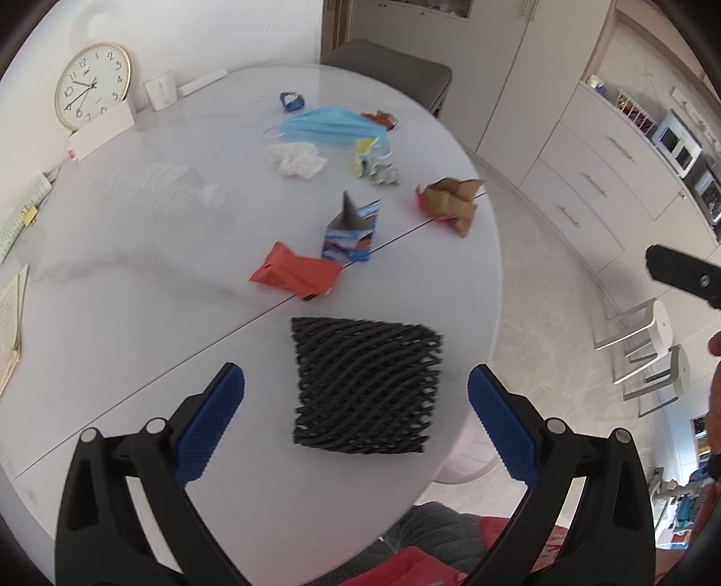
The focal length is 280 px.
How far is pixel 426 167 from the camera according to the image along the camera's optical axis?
39.0 centimetres

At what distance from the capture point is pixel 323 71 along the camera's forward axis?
0.583 metres

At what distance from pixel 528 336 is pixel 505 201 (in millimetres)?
908

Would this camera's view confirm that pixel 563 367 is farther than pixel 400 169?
Yes

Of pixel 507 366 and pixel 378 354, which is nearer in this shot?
pixel 378 354

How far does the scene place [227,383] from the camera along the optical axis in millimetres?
95

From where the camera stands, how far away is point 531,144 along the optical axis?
1.271 m

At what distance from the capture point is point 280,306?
0.266 m

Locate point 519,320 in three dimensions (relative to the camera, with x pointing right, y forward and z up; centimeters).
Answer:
(77.4, 114.2, -12.6)

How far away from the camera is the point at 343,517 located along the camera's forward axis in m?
0.182

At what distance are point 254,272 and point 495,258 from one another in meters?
0.291

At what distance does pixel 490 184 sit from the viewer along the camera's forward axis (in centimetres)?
158.1

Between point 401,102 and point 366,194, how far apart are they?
34.9cm

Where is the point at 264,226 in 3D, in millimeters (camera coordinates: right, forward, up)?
(-107, 309, 79)

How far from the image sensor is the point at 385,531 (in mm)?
178

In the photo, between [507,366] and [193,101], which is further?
[507,366]

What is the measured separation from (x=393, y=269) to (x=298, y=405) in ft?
0.554
